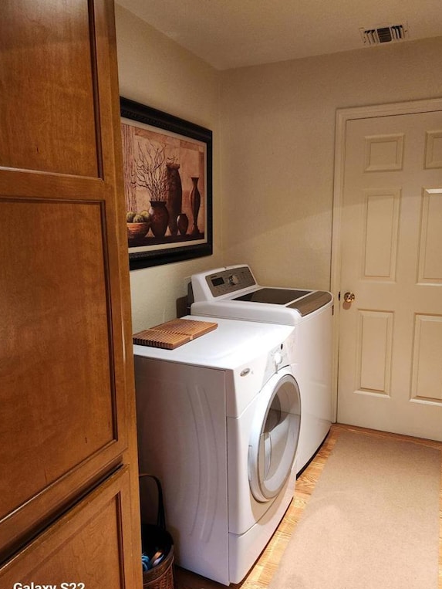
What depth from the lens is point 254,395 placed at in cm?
172

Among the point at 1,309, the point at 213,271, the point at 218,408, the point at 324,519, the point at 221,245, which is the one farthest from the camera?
the point at 221,245

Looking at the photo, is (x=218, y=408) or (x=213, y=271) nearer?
(x=218, y=408)

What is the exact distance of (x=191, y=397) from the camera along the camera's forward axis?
169 centimetres

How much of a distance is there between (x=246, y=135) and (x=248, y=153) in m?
0.11

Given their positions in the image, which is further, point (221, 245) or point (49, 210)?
point (221, 245)

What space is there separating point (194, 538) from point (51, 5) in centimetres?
179

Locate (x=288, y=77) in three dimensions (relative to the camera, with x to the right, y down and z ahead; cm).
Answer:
(41, -131, 280)

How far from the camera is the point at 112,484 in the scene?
129 centimetres

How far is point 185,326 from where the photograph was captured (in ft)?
7.06

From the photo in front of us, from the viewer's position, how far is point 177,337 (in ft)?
6.36

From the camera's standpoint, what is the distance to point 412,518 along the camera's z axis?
2101 mm

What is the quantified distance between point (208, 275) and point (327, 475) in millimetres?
1258

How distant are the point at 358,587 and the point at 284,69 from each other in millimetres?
2696

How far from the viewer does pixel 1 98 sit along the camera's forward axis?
91cm

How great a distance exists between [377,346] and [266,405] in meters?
1.34

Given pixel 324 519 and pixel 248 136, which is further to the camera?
pixel 248 136

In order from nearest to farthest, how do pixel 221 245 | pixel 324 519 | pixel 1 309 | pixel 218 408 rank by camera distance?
pixel 1 309, pixel 218 408, pixel 324 519, pixel 221 245

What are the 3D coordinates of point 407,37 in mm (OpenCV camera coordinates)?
(990, -1361, 2438)

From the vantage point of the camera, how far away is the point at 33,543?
1.04 meters

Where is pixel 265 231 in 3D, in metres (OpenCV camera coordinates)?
(0.29, -0.41, 3.00)

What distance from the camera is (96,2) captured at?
44.9 inches

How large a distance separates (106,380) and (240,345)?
0.72 m
